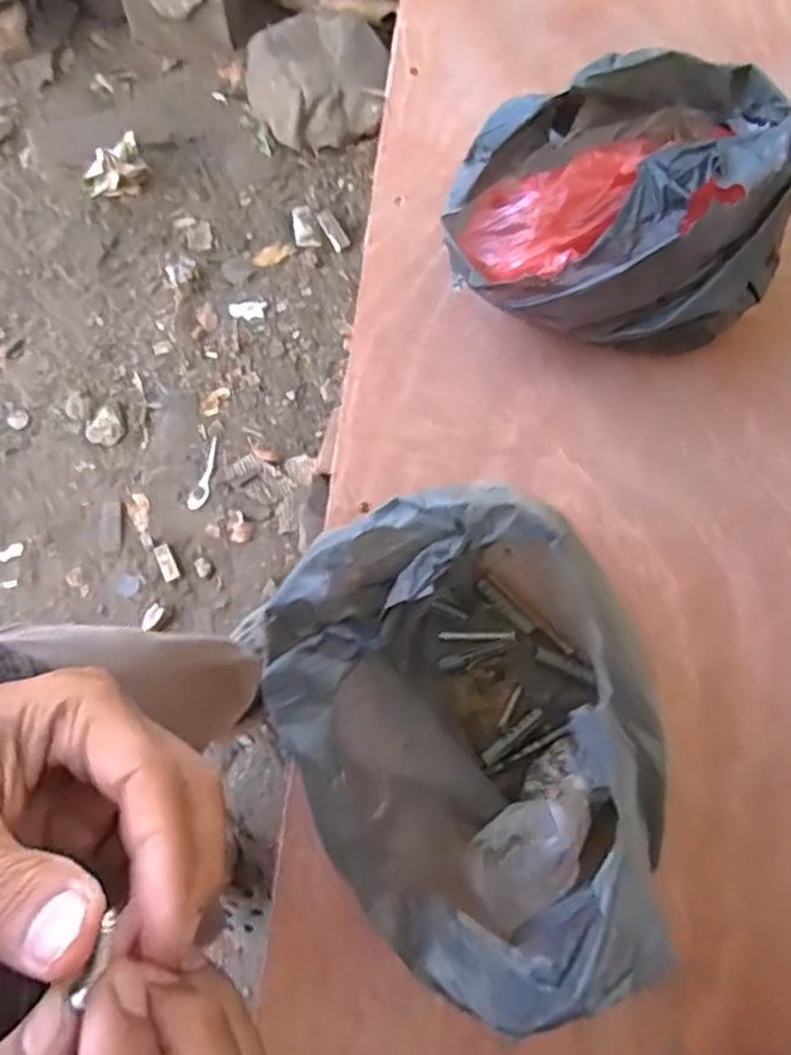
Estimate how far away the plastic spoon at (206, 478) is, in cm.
154.4
